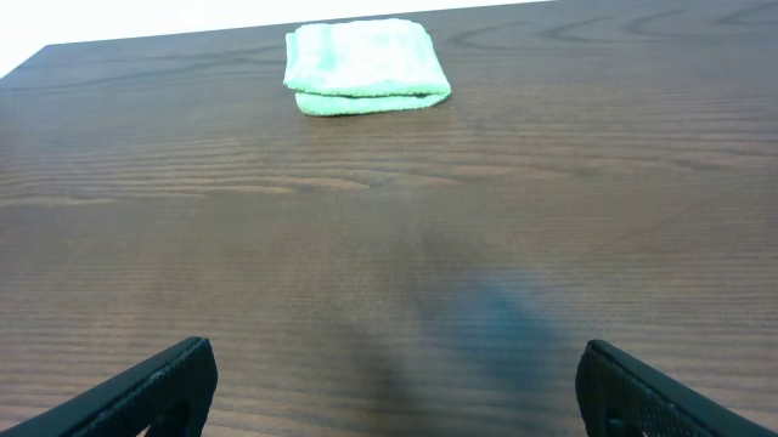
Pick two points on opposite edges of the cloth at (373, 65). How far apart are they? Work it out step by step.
Actual span ≈ 14.6 cm
Opposite edges: (286, 72), (437, 61)
Span in the image = √((437 - 286)² + (72 - 61)²) = 151 px
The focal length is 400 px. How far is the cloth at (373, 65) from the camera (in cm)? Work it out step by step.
Depth = focal length × actual span / span in the image = 400 × 14.6 / 151 = 38.7 cm
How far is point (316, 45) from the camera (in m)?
0.400
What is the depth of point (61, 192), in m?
0.350
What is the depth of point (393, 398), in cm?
20.7
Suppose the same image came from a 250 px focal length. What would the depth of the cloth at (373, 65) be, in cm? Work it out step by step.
Depth = focal length × actual span / span in the image = 250 × 14.6 / 151 = 24.2 cm
